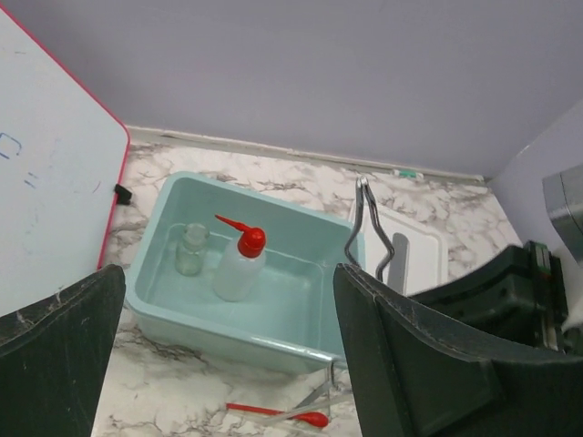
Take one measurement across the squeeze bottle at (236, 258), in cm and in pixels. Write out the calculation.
Real size ≈ 5.8 cm
Edge pixels: (222, 258), (264, 259)
Apparent size = √((264 - 222)² + (259 - 258)²) = 42 px
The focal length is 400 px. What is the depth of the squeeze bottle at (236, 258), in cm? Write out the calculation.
Distance from the camera = focal length · real size / apparent size = 400 · 5.8 / 42 = 55.2 cm
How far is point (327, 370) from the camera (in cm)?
58.8
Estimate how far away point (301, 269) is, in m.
0.65
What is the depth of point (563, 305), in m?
0.21
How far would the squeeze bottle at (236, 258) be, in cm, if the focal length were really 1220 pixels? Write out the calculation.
Distance from the camera = focal length · real size / apparent size = 1220 · 5.8 / 42 = 168.5 cm
